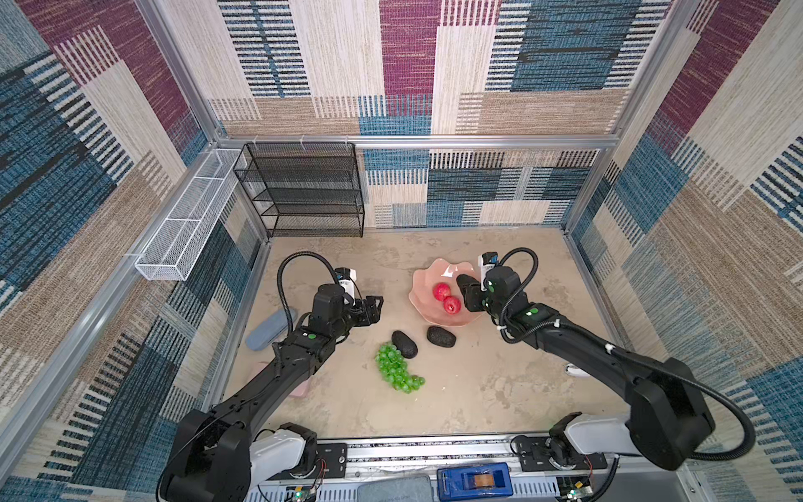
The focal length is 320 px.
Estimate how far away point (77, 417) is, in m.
0.55
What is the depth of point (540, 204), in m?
1.20
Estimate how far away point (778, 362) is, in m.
0.57
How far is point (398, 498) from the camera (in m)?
0.68
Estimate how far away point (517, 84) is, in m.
0.86
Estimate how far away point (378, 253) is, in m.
1.17
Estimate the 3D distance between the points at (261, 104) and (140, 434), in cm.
84.7
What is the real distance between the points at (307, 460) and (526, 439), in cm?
51.0
